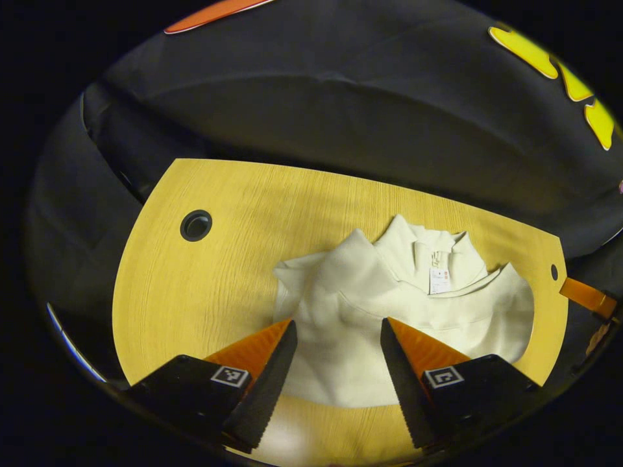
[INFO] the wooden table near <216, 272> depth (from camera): 28 centimeters
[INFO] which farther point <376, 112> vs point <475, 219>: point <475, 219>
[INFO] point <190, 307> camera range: 25 centimeters
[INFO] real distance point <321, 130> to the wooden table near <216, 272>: 30 centimeters
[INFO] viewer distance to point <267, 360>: 8 centimeters
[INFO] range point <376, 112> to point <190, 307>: 42 centimeters
